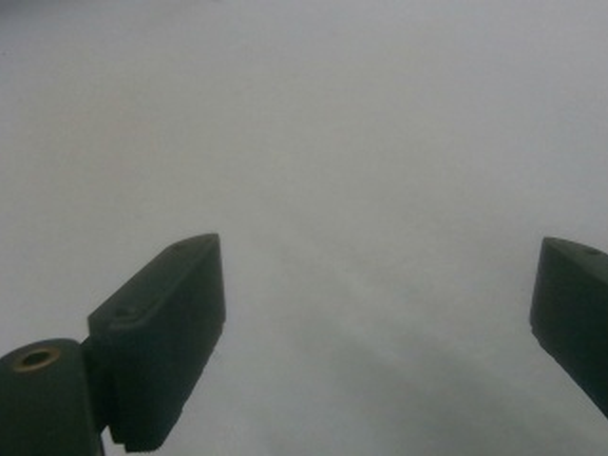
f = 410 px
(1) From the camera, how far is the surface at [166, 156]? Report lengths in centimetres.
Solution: around 20.6 cm
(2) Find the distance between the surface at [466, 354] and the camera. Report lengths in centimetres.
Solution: around 13.2 cm
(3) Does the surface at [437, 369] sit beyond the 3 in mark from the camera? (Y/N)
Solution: Y
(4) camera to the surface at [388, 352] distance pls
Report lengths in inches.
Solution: around 5.4 in
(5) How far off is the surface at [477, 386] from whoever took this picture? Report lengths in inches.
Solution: around 4.9 in
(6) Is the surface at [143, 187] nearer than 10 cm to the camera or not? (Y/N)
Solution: N
